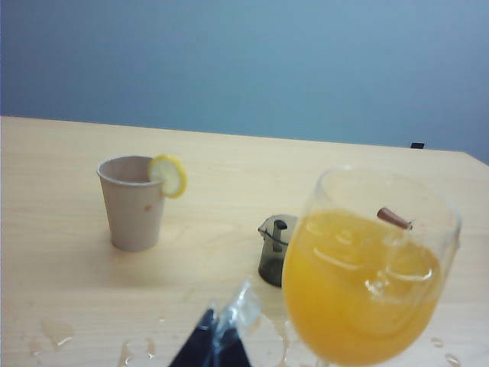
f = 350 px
In this image, the paper cup sits on the gripper's left.
In the pointing direction, the distance still to close between the jaws and the paper cup is 24.2 centimeters.
